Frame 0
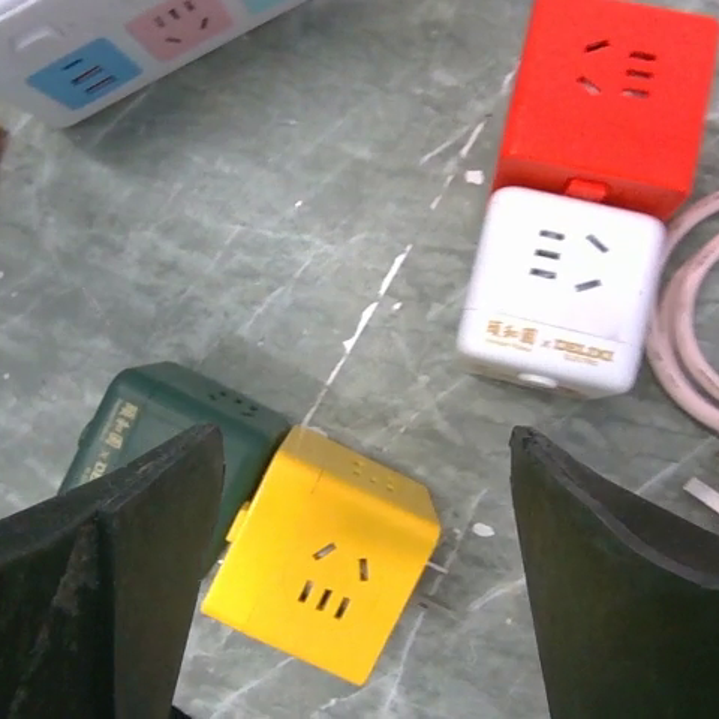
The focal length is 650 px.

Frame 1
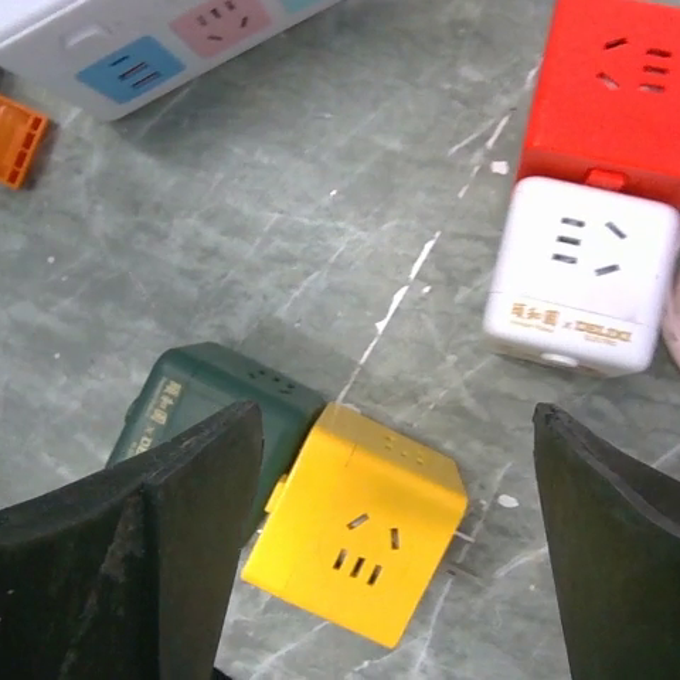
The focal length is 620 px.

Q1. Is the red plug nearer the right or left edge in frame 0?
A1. Right

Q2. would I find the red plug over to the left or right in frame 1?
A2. Right

